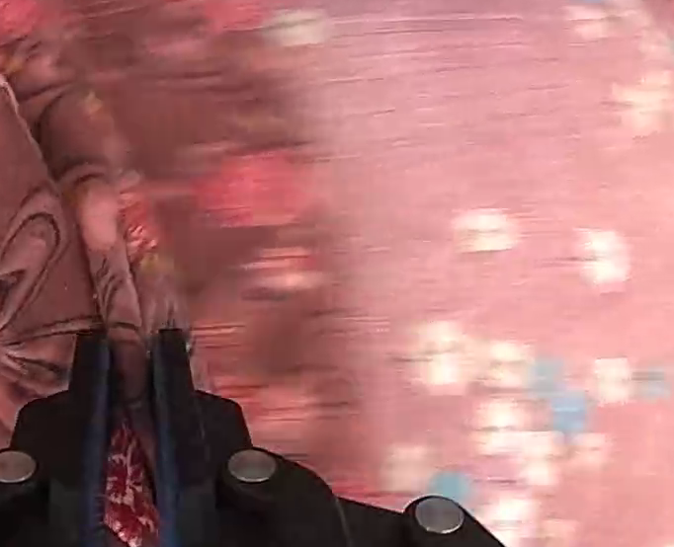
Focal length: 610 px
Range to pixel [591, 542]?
299 mm
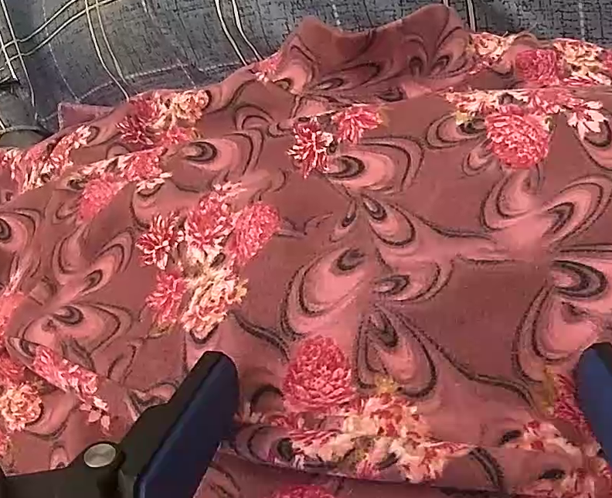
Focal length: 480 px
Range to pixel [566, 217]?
113 mm
